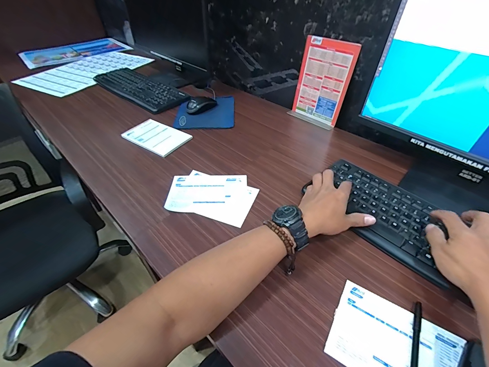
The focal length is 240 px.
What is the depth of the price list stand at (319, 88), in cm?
67.1
